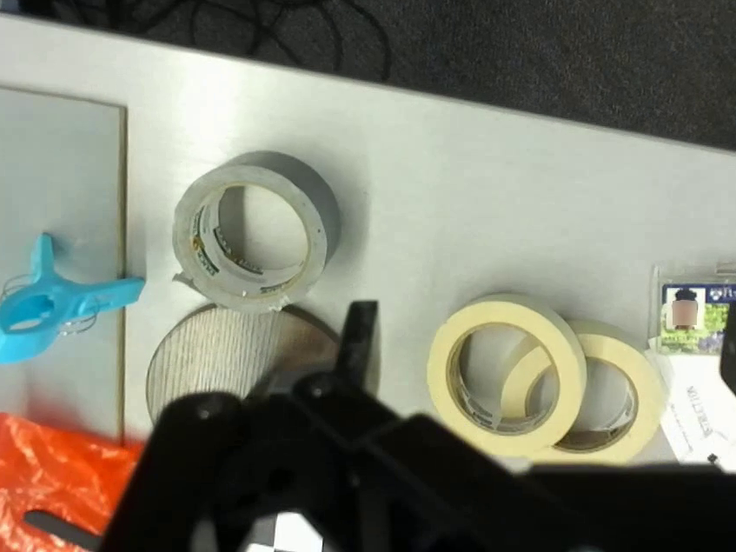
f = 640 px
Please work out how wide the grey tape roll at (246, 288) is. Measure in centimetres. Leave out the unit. 10.2
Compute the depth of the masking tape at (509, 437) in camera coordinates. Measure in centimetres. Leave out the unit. 45.6
